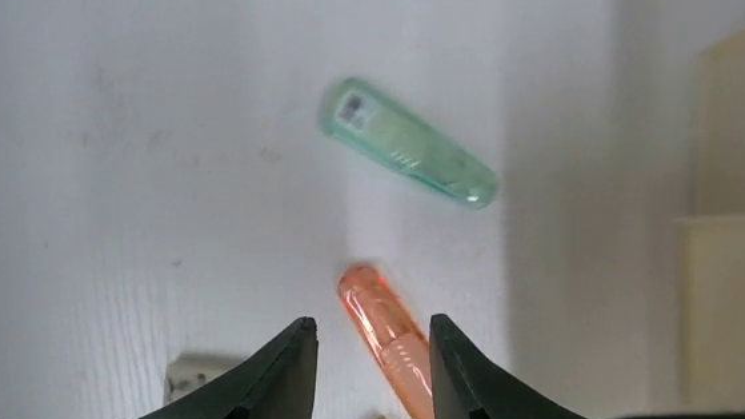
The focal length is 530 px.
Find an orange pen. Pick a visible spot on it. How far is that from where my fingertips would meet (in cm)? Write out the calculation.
Where the fingertips would meet: at (373, 328), depth ≈ 14.9 cm
Orange pen: at (389, 366), depth ≈ 24.3 cm
Ahead = object depth - fingertip depth = 24.3 - 14.9 = 9.4 cm
Right of the fingertips ≈ 0.4 cm
Down from the fingertips ≈ 3.0 cm
Distance = √(ahead² + right² + down²) = √(9.4² + 0.4² + 3.0²) = 9.9 cm
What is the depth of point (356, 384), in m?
0.248
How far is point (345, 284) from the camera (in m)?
0.242
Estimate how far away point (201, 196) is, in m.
0.235
